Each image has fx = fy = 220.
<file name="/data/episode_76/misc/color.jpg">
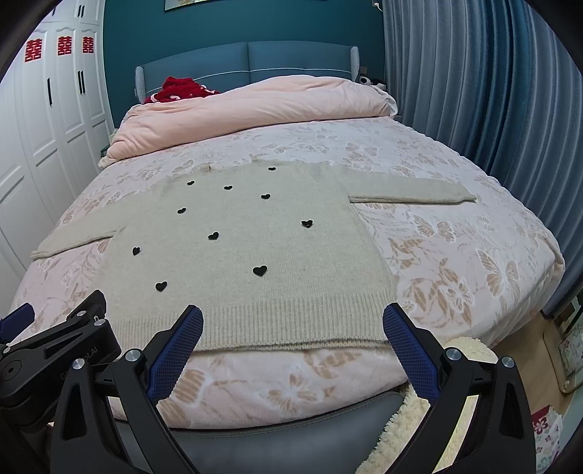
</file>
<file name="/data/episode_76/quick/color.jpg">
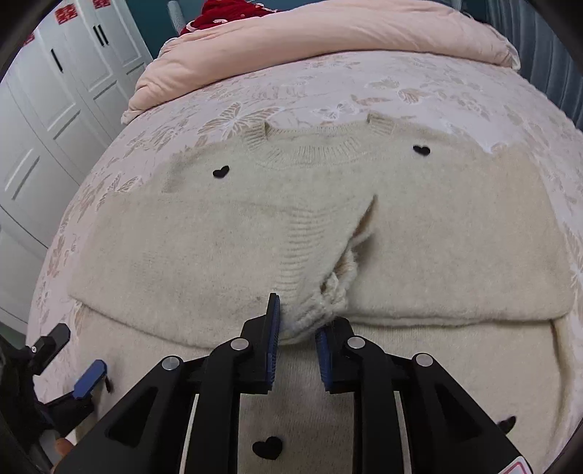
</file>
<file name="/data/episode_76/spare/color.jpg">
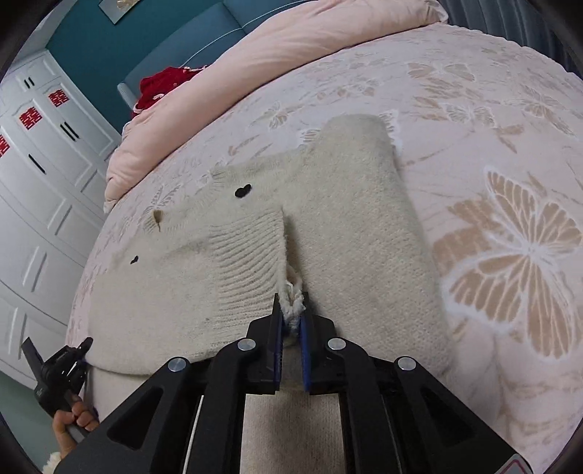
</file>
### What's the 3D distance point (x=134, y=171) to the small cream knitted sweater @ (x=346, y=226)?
86.1 centimeters

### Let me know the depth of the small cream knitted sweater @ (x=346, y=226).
12.3 centimeters

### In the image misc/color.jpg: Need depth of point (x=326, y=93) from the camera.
114.6 centimeters

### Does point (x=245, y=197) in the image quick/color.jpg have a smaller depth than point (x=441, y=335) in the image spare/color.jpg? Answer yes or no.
no

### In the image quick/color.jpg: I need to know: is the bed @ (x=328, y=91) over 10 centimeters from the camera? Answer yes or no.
yes

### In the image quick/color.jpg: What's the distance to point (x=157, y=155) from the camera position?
33.8 centimeters

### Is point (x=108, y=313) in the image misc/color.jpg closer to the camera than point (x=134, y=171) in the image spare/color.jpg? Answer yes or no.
yes

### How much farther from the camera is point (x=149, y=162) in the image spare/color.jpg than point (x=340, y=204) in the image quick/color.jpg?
47.6 centimeters

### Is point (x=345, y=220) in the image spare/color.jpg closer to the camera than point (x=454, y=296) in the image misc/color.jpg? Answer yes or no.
yes

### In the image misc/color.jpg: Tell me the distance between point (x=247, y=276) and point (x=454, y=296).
31.8 centimeters

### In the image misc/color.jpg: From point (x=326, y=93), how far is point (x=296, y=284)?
131.2 centimeters

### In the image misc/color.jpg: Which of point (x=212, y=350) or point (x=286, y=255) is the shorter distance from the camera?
point (x=212, y=350)

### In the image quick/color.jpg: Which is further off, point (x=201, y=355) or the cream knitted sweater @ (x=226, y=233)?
the cream knitted sweater @ (x=226, y=233)

